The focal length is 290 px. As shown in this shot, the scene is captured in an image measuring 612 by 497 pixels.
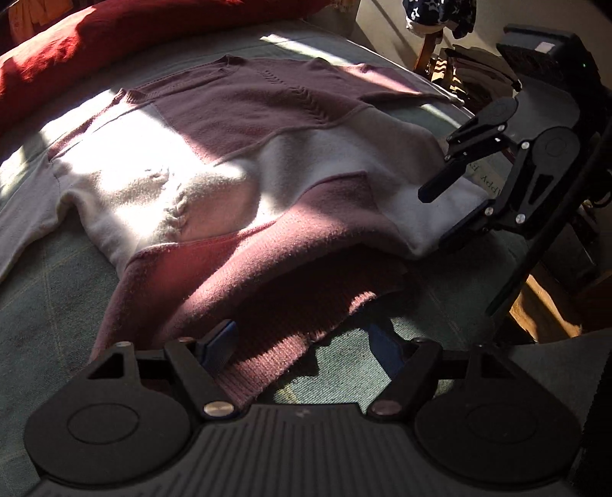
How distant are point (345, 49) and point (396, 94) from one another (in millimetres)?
261

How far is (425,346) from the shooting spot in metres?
0.09

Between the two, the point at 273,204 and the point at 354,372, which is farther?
the point at 273,204

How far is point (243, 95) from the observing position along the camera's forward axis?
0.35 m

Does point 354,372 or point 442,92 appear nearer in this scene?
point 354,372

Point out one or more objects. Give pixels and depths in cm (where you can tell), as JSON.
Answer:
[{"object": "pink ribbed hem", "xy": [268, 363], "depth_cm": 19.5}, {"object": "grey-green bed cover", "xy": [46, 291]}, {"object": "dark red blanket", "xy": [96, 42]}]

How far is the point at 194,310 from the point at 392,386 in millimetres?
147

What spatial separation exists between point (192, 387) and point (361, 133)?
34.7 cm

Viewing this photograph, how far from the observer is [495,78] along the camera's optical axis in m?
0.71

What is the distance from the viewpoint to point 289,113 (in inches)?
13.26

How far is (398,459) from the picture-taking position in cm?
4.1

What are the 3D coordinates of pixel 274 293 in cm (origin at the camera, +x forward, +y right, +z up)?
(21.9, -2.2, -2.7)

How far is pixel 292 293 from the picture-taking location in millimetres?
221

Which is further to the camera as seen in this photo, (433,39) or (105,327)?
(433,39)

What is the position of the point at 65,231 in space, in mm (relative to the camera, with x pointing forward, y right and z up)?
(220, -247, 28)

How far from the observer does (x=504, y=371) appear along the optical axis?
67mm

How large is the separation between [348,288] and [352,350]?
5.0cm

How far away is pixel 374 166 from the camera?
0.31 m
